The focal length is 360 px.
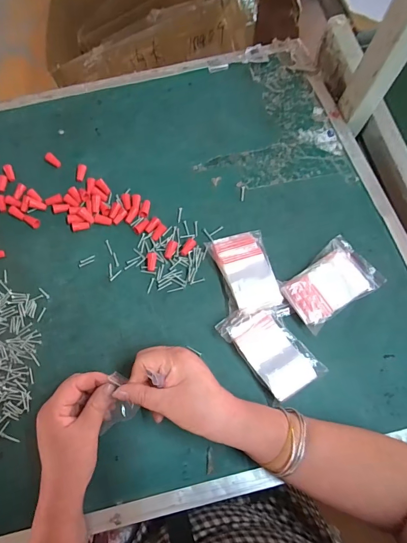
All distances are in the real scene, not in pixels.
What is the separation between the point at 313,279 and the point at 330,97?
0.316 metres

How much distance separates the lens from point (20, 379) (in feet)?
1.251

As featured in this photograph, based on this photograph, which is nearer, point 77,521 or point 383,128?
point 77,521

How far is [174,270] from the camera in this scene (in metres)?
0.451

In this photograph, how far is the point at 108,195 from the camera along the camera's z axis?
19.15 inches

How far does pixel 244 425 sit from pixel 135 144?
1.347 feet

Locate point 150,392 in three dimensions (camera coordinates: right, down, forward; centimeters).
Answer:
(-5.1, 11.6, 32.7)

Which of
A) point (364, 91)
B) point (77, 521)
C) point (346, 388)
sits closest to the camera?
point (77, 521)

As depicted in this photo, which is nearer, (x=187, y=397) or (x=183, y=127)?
(x=187, y=397)

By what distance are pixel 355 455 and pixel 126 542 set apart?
0.282 meters

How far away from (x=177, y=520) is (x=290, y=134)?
1.715 feet

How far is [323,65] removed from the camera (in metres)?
0.653

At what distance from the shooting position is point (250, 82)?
1.946ft

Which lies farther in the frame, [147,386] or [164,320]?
[164,320]

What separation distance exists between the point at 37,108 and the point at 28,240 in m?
0.228

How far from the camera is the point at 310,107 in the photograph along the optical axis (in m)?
0.581

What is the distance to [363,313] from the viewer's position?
450 mm

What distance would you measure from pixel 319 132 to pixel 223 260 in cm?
26.0

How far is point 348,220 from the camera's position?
50.6cm

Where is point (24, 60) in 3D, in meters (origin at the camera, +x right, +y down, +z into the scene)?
(-0.874, -1.013, 1.743)

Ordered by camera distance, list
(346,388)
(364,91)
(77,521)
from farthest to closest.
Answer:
(364,91) → (346,388) → (77,521)

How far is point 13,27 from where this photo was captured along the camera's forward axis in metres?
1.721

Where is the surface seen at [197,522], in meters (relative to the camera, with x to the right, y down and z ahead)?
(-0.006, 0.290, 0.389)
